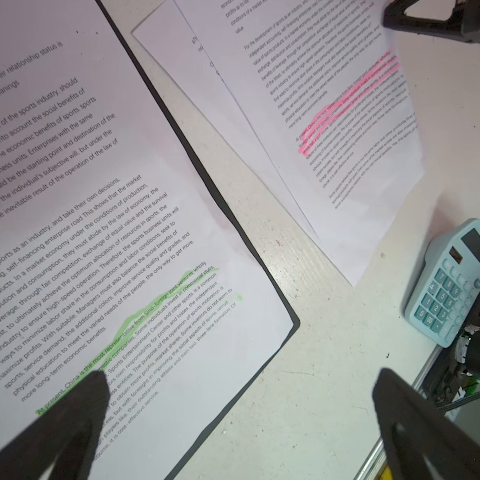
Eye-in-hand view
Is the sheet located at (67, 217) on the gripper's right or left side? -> left
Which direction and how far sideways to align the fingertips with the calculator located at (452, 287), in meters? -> 0.289 m right
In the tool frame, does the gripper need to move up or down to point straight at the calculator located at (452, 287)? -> down
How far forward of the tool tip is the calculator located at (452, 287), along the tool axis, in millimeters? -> 223 mm
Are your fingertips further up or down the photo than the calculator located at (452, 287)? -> down
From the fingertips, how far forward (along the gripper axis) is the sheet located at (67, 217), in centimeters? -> 9.9 cm
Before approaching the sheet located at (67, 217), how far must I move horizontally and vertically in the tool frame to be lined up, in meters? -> 0.107 m left and 0.021 m up
